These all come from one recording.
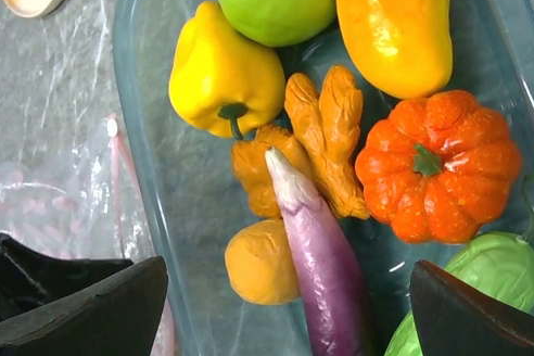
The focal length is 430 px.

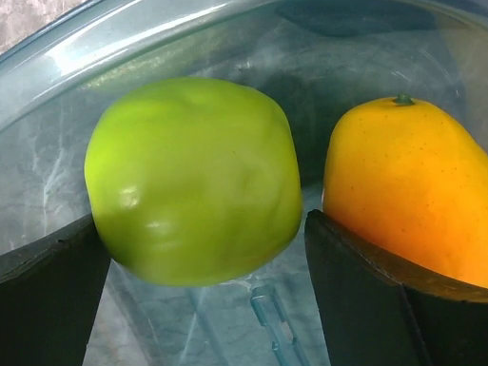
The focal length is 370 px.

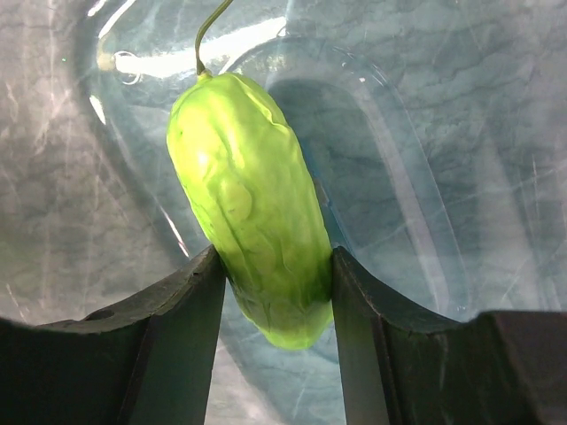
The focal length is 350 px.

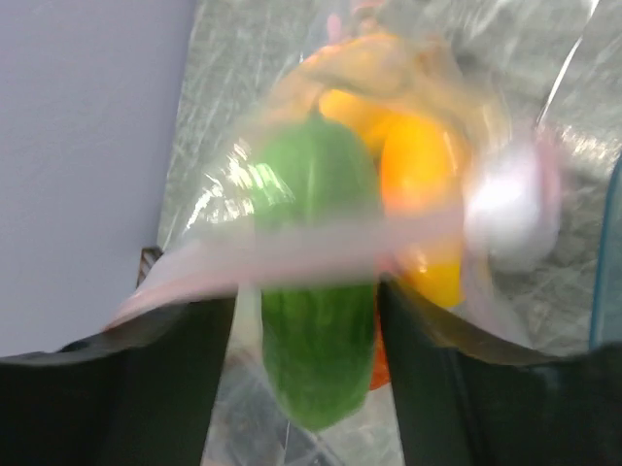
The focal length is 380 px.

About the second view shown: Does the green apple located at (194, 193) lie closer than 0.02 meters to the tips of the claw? no
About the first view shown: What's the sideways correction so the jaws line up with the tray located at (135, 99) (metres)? 0.161 left
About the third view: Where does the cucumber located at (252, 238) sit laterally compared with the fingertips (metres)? 0.007 left
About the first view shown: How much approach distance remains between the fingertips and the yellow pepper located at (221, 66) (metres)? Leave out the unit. 0.156
